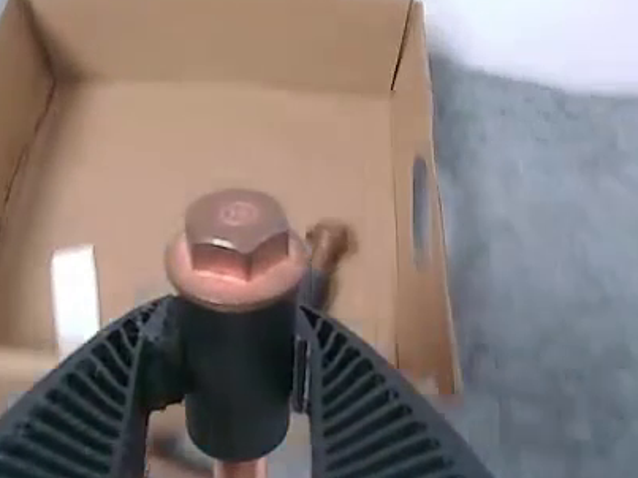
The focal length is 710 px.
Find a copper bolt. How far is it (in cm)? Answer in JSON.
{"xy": [238, 249], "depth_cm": 10.4}
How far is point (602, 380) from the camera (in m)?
0.30
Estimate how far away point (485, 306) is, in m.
0.32
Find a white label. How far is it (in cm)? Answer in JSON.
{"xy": [76, 285], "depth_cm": 31.9}
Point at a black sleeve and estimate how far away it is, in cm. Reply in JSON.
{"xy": [235, 383], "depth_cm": 11.8}
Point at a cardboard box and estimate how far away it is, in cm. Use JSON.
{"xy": [214, 32], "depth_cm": 35.4}
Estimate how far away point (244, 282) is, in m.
0.11
